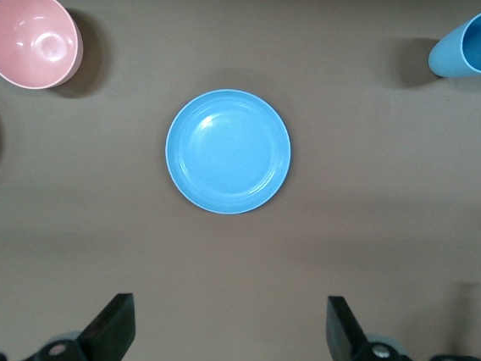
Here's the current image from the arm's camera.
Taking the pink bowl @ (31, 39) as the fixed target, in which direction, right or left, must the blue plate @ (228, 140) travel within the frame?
left
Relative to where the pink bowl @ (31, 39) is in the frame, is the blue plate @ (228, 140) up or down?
down
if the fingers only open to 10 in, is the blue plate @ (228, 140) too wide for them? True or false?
false
